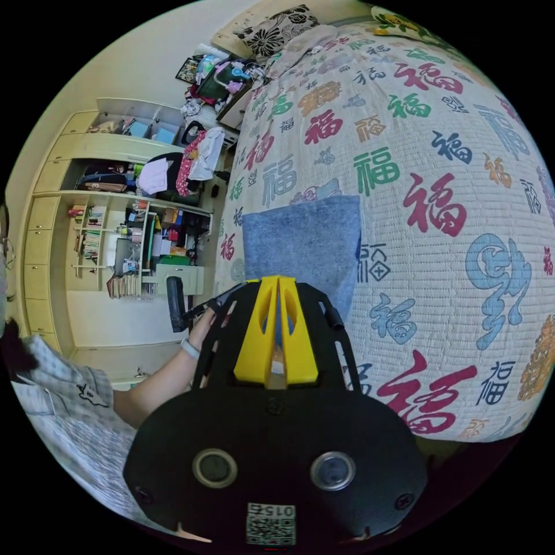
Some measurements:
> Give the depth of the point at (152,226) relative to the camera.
~1.61 m
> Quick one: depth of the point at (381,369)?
~0.23 m
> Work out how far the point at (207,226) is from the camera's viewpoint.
~2.02 m
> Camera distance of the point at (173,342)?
~2.40 m
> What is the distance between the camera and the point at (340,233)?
~0.28 m
